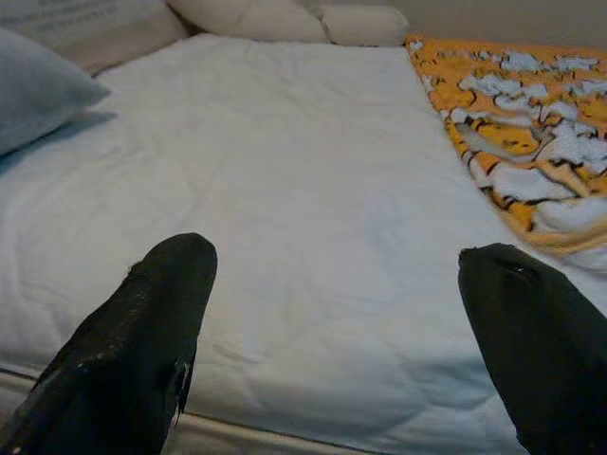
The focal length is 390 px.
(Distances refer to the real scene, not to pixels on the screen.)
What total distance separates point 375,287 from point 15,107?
1.640 ft

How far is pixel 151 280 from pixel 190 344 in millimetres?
17

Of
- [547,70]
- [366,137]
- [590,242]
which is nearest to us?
[590,242]

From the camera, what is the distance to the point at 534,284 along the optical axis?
2.88 inches

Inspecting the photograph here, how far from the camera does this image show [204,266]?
0.094 metres

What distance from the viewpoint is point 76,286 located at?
0.359 meters

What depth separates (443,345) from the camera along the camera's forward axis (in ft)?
1.025

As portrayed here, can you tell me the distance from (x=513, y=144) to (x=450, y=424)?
45.2 centimetres

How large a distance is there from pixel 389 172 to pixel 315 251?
0.207 m

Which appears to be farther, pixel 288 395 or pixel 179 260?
pixel 288 395

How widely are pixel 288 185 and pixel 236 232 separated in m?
0.117

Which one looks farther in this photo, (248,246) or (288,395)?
(248,246)

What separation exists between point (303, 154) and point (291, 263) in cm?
24.7

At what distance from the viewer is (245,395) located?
1.043 feet

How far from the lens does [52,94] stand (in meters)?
0.545

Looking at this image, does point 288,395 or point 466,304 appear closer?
point 466,304

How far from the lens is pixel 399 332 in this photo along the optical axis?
0.321m

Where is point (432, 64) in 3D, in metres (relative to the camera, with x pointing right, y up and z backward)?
(0.322, 0.424, -0.992)

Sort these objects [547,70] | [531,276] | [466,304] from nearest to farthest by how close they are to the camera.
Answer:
1. [531,276]
2. [466,304]
3. [547,70]

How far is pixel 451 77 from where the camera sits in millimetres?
897

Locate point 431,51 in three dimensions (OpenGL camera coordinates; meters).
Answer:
(0.355, 0.513, -1.111)

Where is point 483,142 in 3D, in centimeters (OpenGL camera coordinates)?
(27.0, 13.6, -59.8)

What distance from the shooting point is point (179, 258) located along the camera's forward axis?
84 millimetres
